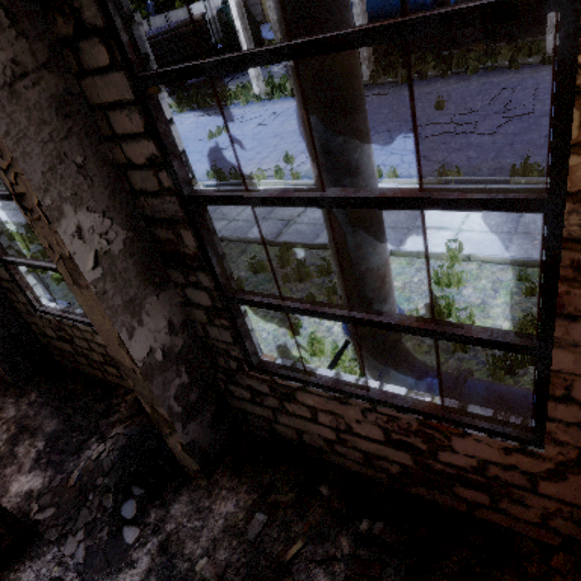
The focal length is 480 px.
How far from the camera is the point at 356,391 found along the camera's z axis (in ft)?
15.1

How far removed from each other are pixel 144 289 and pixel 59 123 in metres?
1.64

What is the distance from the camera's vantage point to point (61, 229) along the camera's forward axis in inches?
156

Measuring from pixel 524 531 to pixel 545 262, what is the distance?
2.97 m

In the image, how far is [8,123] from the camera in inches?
139

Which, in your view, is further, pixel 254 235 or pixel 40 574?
pixel 254 235

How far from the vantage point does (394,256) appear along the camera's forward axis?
9.77 m

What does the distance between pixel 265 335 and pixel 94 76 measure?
562 centimetres

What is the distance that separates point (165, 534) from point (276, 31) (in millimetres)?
37820

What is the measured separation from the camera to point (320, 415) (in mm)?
5103

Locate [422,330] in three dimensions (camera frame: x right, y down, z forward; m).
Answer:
(0.98, 0.31, 3.67)

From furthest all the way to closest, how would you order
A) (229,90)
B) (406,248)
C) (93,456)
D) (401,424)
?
(229,90) → (406,248) → (93,456) → (401,424)

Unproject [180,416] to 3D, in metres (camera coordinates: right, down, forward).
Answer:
(-1.25, 1.44, 5.36)

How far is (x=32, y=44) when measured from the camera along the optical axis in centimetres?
363

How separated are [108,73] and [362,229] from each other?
2.54 m

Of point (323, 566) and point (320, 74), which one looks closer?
point (320, 74)

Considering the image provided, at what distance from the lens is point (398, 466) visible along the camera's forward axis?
491cm

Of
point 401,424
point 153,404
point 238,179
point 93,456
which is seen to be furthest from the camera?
point 238,179

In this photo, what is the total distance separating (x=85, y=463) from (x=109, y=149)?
457 cm

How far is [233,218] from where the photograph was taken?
13282 millimetres

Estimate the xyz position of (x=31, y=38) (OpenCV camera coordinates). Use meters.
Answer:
(-1.93, -1.86, 3.61)

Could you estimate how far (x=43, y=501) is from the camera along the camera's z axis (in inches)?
246

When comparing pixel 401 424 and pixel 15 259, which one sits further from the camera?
pixel 15 259
